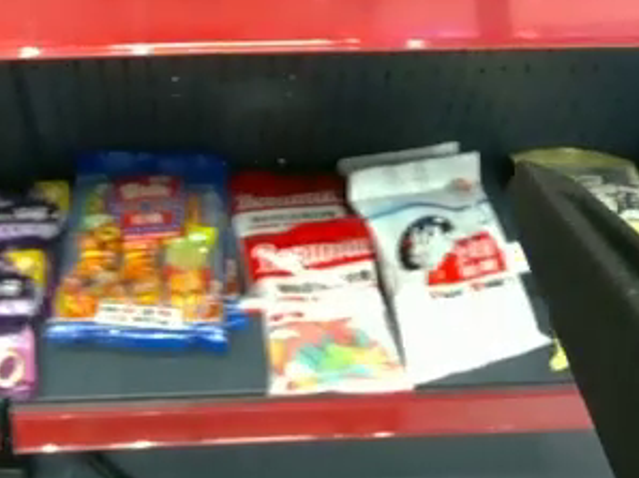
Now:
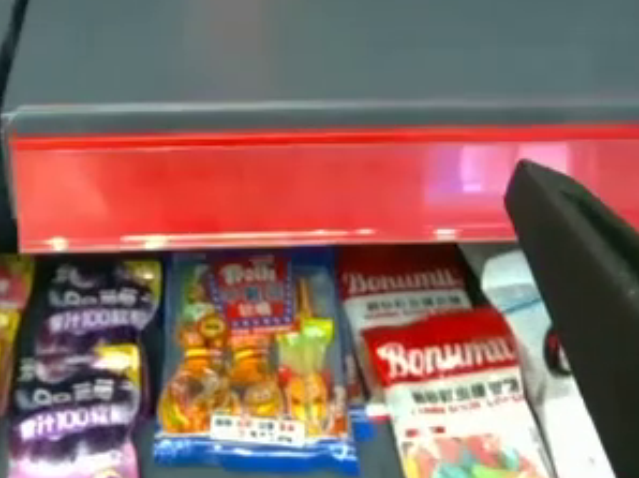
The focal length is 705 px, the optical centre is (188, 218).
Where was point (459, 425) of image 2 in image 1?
[319, 311]
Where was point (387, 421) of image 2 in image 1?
[258, 311]
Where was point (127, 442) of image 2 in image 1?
[27, 329]
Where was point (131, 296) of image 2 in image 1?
[42, 213]
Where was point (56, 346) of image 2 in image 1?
out of view
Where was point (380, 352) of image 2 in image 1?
[253, 252]
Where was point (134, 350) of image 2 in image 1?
[39, 255]
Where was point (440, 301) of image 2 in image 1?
[317, 214]
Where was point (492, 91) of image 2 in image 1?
out of view
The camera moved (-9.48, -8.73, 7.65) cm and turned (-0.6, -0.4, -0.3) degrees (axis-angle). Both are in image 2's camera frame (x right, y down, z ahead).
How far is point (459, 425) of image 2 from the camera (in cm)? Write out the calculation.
In image 1: (319, 311)
Lens distortion: small
Without the rotation = (319, 311) rotated by (0.6, 0.4, 0.3) degrees = (323, 304)
Shift in x = 323 − 459 = -136 px
Pixels from centre = 323 − 188 = 135 px
Depth = (focal length × move right − pixels from centre × move ahead) ÷ shift = (705 × (-9.48) − 135 × 7.65) ÷ (-136) = (-6683.4 − 1032.75) ÷ (-136) = -7716.15 ÷ (-136) = 56.7 cm
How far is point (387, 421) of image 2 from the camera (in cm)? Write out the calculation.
In image 1: (258, 311)
Lens distortion: small
Without the rotation = (258, 311) rotated by (0.6, 0.4, 0.3) degrees = (262, 304)
Shift in x = 262 − 387 = -125 px
Pixels from centre = 262 − 188 = 74 px
Depth = (focal length × move right − pixels from centre × move ahead) ÷ shift = (705 × (-9.48) − 74 × 7.65) ÷ (-125) = (-6683.4 − 566.1) ÷ (-125) = -7249.5 ÷ (-125) = 58.0 cm
